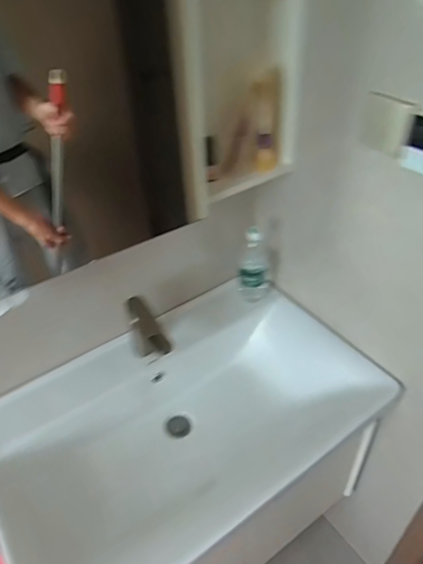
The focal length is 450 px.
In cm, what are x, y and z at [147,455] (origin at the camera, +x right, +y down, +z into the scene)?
(-14.6, 39.5, 102.3)

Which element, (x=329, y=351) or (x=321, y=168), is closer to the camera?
(x=321, y=168)

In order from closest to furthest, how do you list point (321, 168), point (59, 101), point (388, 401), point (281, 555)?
point (321, 168) < point (388, 401) < point (59, 101) < point (281, 555)

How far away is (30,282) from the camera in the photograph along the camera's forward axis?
5.356 feet

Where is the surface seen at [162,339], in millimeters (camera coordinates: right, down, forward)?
(-104, 120, 941)

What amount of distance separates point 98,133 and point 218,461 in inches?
46.38

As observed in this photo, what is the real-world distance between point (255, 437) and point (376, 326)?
39.6 cm

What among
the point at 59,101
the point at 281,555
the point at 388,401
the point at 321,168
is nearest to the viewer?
the point at 321,168

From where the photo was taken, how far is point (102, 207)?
1734mm

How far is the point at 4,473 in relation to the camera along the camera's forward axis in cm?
80.2

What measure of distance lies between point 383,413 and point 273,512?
554 millimetres

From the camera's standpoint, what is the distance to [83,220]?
1.720 metres

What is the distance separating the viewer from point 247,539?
1.353 metres

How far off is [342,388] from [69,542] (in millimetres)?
664

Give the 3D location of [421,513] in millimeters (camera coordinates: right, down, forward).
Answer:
(595, 656, 1272)

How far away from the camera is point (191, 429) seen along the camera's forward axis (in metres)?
1.064

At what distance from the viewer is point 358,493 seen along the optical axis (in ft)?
4.198

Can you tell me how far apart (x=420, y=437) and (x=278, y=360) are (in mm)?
398

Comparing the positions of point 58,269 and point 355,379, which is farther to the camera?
point 58,269

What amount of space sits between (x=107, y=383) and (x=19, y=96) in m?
0.953

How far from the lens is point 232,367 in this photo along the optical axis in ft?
3.570

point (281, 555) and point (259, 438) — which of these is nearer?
point (259, 438)

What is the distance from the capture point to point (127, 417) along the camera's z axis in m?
1.015
